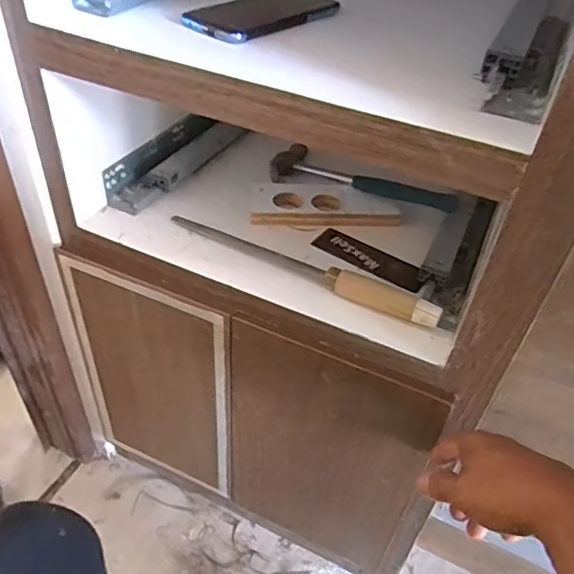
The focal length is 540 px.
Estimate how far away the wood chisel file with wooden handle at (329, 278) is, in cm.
56.8
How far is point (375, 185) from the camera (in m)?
0.658
